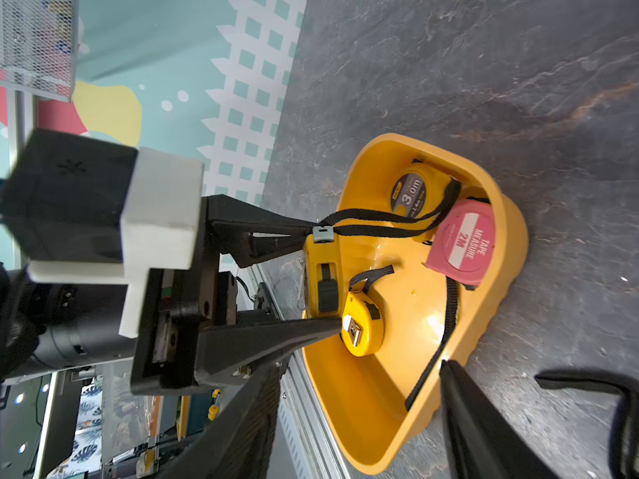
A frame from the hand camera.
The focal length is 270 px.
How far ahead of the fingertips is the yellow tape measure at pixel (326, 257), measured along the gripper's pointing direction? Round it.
Approximately 8 cm.

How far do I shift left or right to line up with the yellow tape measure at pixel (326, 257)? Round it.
Left 2 cm.

